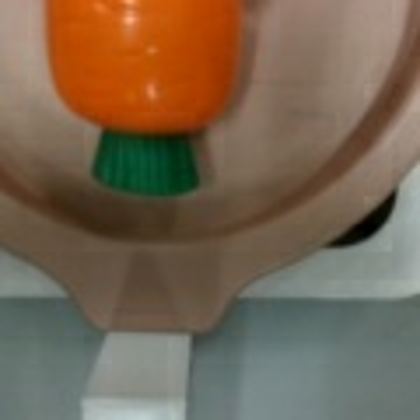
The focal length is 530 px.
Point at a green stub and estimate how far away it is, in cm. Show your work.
Location: (145, 162)
Endpoints: (96, 161), (194, 168)
Size in pixels = √((194 − 96)² + (168 − 161)²) = 98 px
Physical size ≈ 1.9 cm
Depth = focal length × physical size / size in pixels = 530 × 1.9 / 98 = 10.3 cm
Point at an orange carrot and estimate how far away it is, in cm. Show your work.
Location: (145, 61)
Endpoints: (64, 98), (225, 98)
Size in pixels = 225 − 64 = 161 px
Physical size ≈ 2.8 cm
Depth = focal length × physical size / size in pixels = 530 × 2.8 / 161 = 9.2 cm
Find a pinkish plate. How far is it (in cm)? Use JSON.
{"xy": [306, 176], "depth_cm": 12.1}
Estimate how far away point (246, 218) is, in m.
0.121
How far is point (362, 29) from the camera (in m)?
0.113
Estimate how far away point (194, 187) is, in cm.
9.9
